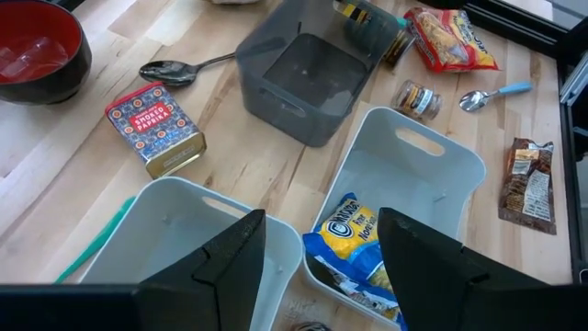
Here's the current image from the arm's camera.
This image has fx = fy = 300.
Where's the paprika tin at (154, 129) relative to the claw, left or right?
left
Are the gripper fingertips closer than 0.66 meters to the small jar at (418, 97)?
yes
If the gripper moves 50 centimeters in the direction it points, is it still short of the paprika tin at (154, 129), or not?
no
